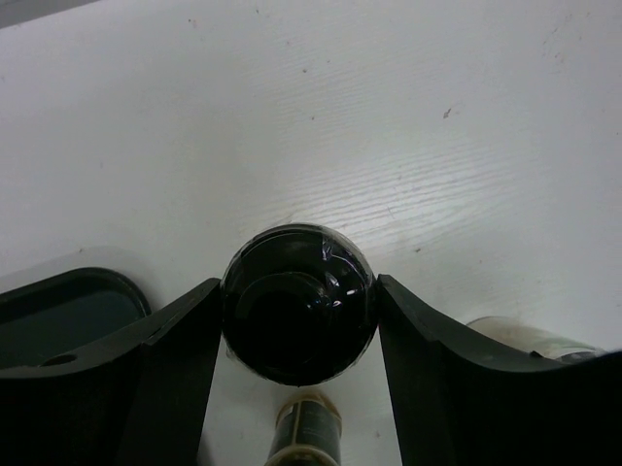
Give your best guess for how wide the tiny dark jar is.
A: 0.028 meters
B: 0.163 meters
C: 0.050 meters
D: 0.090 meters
C
